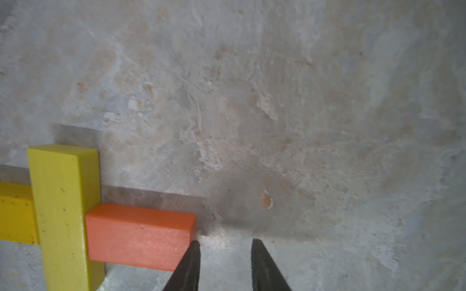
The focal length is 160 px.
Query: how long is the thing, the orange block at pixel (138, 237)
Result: The longest side of the orange block at pixel (138, 237) is approximately 62 millimetres.
